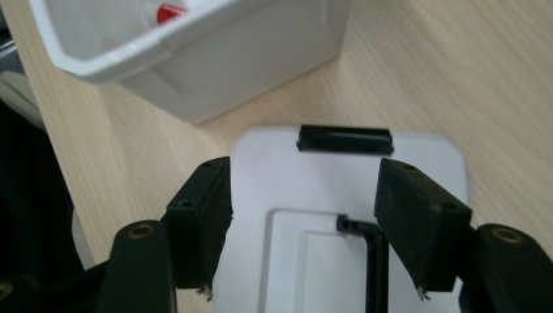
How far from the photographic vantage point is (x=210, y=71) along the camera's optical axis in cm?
18.1

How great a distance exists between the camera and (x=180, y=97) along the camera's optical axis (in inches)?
7.73

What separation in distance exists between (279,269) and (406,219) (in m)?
0.146

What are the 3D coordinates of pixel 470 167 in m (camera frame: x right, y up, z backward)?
(0.156, -0.009, -0.226)

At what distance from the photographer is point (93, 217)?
25.8 centimetres

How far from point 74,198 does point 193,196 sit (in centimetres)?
25.3

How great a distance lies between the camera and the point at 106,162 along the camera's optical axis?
0.872 ft

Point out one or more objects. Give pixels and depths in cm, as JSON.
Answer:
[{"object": "handle", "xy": [377, 260], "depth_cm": 15.7}]

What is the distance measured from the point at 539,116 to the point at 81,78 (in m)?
0.319

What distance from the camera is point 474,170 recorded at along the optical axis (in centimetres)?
22.6

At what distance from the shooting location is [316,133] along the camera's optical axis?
216 mm

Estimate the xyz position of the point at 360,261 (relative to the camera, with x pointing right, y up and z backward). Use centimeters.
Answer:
(6.0, -7.5, -20.0)

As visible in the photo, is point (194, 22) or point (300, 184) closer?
point (194, 22)

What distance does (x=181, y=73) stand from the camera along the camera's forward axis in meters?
0.171

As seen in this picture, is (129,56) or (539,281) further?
(129,56)

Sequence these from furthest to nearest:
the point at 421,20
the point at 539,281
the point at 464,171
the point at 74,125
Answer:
the point at 74,125, the point at 421,20, the point at 464,171, the point at 539,281

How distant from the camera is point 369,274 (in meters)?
0.159

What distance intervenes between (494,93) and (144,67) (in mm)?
265
